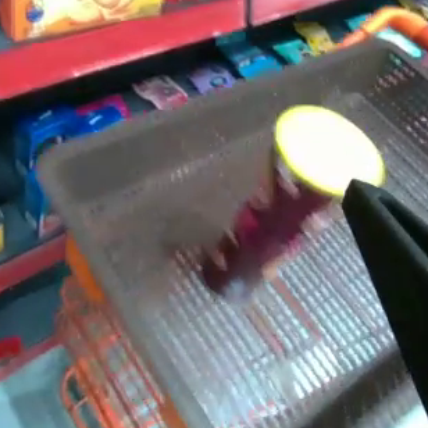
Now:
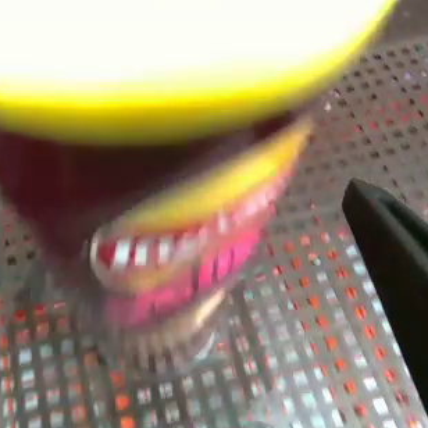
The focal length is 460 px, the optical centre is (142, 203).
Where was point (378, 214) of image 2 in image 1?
on the gripper
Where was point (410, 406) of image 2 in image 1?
[341, 280]
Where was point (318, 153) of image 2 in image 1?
[266, 171]
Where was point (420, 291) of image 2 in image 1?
on the gripper
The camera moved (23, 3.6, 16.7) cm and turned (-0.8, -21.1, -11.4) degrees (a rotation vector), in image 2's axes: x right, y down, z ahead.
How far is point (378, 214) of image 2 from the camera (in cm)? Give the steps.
In image 1: it moves with the camera, so can't triangulate
Depth ≈ 10.4 cm
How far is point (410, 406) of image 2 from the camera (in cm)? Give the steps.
In image 1: (341, 280)
Lens distortion: small
Without the rotation = (341, 280) rotated by (0.8, 21.1, 11.4) degrees = (564, 362)
Parallax in x = 564 - 410 = 154 px
Pixels from centre = 564 - 142 = 422 px
Depth = (focal length · move right - pixels from centre · move ahead) / parallax = (460 · 23 - 422 · 16.7) / 154 = (10580 - 7047.4) / 154 = 3532.6 / 154 = 22.9 cm
